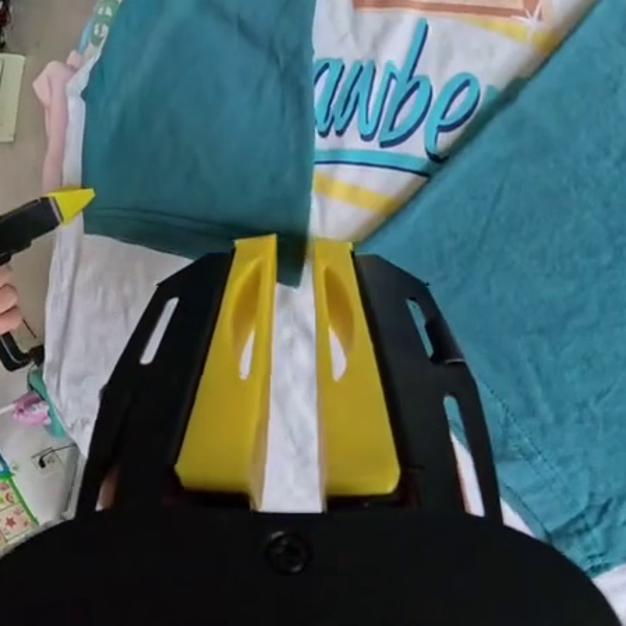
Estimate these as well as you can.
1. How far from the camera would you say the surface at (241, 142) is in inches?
7.3
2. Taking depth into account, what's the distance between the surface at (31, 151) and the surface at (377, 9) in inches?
65.7
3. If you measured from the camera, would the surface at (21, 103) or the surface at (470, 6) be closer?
surface at (470, 6)
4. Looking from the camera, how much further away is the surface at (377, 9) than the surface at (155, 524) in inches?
3.4
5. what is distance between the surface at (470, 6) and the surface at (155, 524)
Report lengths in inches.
7.4
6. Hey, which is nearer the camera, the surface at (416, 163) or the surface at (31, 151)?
surface at (416, 163)
